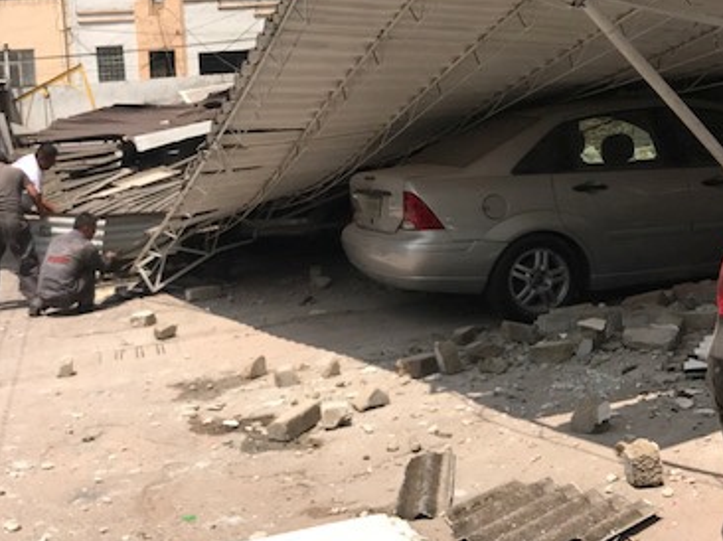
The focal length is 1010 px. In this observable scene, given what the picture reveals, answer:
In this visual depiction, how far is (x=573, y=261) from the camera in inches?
284

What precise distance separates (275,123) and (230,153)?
0.53 m

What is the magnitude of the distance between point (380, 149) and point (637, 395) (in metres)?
3.62

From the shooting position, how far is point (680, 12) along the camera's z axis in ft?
18.6

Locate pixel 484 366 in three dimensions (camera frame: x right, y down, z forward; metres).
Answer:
(0.73, 0.56, 6.02)

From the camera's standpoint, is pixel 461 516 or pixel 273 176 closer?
pixel 461 516

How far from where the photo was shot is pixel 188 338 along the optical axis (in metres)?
8.07

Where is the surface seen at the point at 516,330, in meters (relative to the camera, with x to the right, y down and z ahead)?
(0.97, 0.37, 6.42)

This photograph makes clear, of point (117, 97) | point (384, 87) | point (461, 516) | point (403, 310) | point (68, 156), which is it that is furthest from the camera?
point (117, 97)

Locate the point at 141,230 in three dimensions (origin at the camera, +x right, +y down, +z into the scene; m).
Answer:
(-2.32, -0.43, 10.56)

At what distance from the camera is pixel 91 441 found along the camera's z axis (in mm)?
5551

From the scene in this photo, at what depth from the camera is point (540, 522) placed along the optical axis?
12.9ft

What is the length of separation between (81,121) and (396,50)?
924 centimetres

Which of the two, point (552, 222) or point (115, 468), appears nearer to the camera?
point (115, 468)

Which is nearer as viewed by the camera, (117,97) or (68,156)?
(68,156)

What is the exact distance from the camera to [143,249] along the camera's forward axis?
10.2m

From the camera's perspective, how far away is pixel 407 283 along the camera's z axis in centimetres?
701

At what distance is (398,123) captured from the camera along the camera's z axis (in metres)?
7.83

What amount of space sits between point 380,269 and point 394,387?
1420mm

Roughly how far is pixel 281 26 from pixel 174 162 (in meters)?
6.22

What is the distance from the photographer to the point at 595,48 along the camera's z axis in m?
6.78

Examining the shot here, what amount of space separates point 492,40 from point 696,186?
2080mm

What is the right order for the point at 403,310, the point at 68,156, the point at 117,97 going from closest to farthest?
the point at 403,310
the point at 68,156
the point at 117,97
